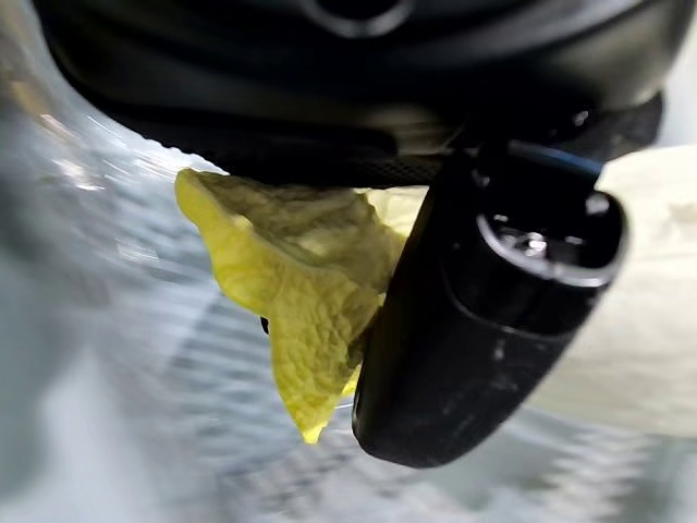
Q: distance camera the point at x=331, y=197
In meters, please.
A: ~0.091 meters.
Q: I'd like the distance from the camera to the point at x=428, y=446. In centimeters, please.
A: ~7.9 centimeters.
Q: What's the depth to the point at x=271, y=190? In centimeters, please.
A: ~8.7 centimeters.
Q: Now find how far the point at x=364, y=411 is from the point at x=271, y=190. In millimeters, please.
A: ~61 millimeters.
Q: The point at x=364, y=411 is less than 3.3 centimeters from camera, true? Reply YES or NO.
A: NO.
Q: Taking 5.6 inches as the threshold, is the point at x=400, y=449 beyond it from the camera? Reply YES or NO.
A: NO.
